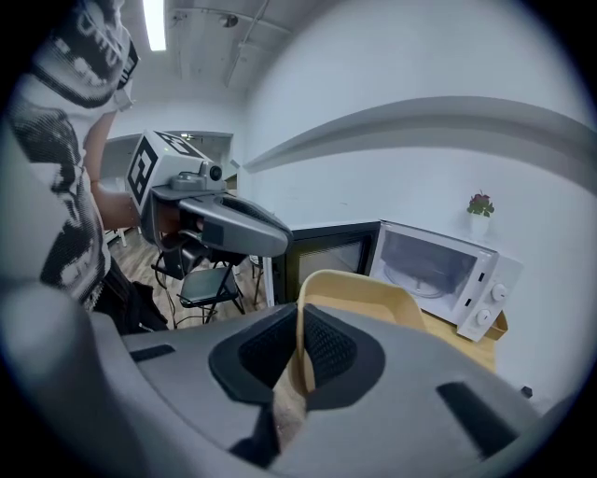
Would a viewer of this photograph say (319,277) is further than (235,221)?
Yes

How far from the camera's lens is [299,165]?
1.280m

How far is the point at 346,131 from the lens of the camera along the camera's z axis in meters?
0.796

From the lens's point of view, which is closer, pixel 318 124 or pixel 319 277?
pixel 319 277

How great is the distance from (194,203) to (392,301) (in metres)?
0.241

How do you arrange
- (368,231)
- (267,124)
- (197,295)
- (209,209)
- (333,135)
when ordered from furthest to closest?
1. (267,124)
2. (333,135)
3. (197,295)
4. (368,231)
5. (209,209)

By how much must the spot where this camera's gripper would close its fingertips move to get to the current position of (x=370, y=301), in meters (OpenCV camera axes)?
(0.096, 0.029, 0.050)

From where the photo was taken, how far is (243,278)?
1.683 meters

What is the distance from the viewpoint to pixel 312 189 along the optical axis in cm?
118.9

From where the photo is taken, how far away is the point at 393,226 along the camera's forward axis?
15.45 inches

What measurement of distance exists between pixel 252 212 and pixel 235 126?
330.2cm

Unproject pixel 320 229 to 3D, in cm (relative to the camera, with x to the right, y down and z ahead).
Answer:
(4.4, -1.4, 29.8)

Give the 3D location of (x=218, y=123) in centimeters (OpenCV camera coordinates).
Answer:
(-158.3, -218.9, 209.2)

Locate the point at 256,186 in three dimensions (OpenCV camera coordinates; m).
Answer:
(-0.759, -0.878, 2.367)

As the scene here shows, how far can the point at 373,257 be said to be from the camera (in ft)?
1.447

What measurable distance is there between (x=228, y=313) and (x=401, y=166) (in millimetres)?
1683

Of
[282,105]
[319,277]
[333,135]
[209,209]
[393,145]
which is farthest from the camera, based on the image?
[282,105]

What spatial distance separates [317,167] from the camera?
1.092 meters

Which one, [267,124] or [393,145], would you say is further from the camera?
[267,124]

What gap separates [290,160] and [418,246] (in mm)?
1379

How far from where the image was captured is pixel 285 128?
112.3cm

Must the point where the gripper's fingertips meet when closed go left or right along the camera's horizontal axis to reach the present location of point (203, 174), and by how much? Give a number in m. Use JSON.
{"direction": "left", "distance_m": 0.088}

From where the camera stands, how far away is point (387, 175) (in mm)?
654

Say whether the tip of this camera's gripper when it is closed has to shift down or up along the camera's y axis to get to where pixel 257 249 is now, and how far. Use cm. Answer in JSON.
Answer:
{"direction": "up", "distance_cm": 4.2}

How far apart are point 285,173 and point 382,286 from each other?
1.588 meters

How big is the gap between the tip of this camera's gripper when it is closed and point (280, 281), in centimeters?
19.0

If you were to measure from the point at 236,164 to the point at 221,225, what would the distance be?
10.476 ft
